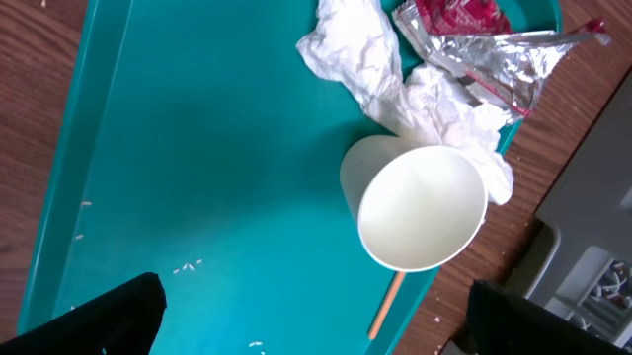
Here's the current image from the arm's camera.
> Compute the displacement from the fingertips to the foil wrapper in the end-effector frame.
12.1 centimeters to the right; 4.7 centimeters up; 15.0 centimeters forward
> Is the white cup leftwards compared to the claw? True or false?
False
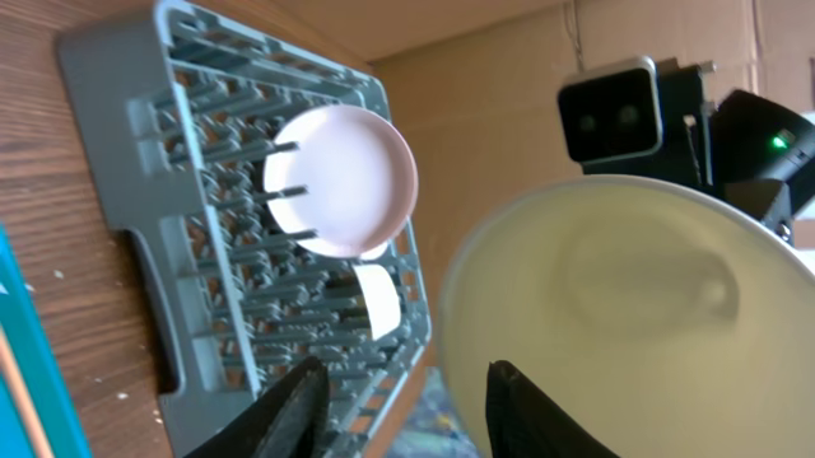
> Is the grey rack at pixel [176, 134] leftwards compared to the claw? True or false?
True
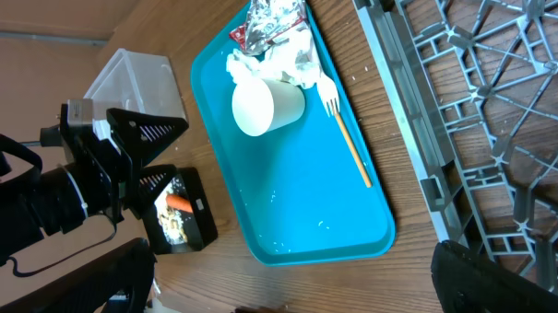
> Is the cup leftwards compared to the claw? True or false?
True
